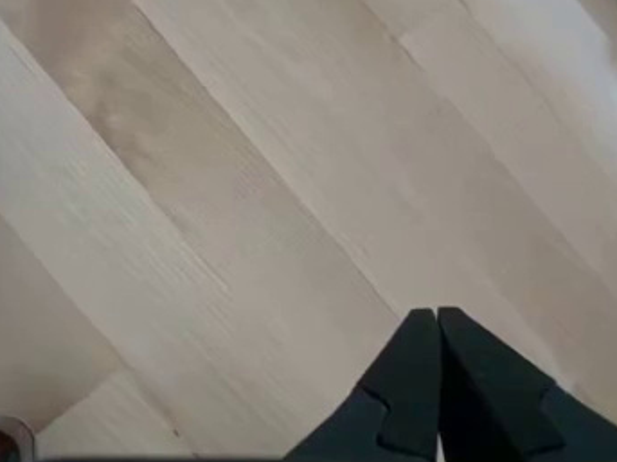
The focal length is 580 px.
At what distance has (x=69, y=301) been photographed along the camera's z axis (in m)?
0.227

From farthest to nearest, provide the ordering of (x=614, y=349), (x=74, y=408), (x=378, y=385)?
(x=614, y=349)
(x=74, y=408)
(x=378, y=385)

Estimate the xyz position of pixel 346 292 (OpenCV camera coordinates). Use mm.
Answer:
(17, 26, 250)

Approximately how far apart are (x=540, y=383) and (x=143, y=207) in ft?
0.646

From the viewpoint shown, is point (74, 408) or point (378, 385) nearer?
point (378, 385)

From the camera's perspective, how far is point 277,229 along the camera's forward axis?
25.1cm

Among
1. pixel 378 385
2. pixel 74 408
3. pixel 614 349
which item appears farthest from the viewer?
pixel 614 349

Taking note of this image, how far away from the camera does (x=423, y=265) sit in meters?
0.261

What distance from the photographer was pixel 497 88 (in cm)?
29.7

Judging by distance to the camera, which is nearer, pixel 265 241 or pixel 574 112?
pixel 265 241

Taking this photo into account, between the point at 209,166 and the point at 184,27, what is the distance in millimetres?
65

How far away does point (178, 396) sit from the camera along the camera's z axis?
22.5 cm

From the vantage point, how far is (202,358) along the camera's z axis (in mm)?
231

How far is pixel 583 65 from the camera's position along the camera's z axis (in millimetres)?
314

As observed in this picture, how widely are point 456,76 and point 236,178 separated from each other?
0.413 feet

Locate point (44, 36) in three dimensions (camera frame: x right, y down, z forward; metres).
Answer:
(-0.106, -0.079, 0.252)

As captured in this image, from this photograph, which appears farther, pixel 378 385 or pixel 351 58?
pixel 351 58

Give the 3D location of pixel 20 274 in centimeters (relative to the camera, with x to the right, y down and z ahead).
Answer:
(-10.3, 1.6, 22.6)

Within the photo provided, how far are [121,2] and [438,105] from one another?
15.0 cm

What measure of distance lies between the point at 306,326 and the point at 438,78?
14.2 cm

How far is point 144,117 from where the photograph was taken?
0.827ft

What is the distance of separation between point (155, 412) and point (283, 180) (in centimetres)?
10.6

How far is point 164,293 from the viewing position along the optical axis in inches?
9.23
